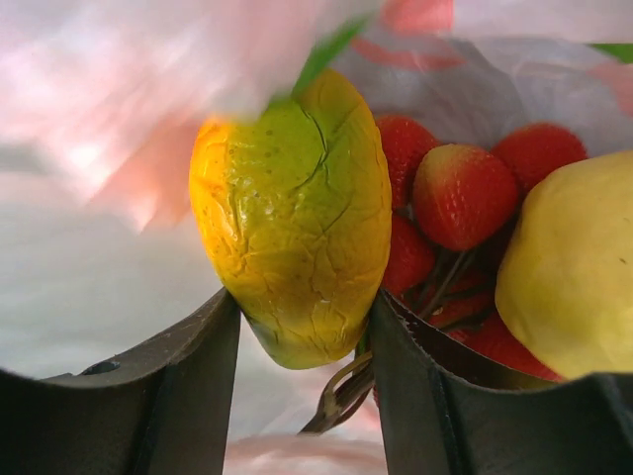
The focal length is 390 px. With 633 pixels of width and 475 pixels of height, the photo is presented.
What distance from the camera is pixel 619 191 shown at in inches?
4.37

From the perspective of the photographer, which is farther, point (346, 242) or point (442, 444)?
point (346, 242)

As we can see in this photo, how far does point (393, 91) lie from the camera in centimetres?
17.3

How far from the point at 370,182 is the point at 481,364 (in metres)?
0.053

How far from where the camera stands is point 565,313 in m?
0.113

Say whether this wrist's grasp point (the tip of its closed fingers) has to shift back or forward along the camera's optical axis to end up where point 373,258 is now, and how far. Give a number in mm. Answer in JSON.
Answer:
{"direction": "back", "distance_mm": 35}

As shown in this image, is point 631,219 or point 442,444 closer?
point 442,444

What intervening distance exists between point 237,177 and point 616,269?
10.4 centimetres

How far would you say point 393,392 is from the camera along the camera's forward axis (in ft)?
0.335

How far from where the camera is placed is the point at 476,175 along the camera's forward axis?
0.129m

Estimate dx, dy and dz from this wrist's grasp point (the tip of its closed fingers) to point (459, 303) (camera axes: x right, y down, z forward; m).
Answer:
(0.061, 0.005, 0.005)

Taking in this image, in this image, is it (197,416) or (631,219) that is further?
(631,219)

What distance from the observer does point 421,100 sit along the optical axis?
17.4 cm

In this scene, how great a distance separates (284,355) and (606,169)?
0.396 ft

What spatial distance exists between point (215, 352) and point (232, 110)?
63 millimetres

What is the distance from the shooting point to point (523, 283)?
126 millimetres

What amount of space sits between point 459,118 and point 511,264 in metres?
0.076

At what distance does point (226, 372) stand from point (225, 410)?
10mm

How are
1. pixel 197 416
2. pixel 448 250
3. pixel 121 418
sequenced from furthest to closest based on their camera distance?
1. pixel 448 250
2. pixel 197 416
3. pixel 121 418

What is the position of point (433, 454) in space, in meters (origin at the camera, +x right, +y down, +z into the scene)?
(0.021, 0.039, 0.070)

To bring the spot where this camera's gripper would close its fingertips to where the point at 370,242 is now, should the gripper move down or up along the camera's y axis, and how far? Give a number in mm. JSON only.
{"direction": "up", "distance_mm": 20}

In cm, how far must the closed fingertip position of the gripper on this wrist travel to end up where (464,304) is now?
6.3

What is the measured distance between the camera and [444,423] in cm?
6.3

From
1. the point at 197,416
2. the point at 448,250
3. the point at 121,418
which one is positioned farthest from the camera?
the point at 448,250

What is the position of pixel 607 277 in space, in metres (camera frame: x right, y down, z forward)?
(0.080, 0.010, 0.105)

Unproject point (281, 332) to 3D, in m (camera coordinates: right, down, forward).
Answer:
(-0.011, 0.030, 0.126)

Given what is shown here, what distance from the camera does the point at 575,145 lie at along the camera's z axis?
0.141 m
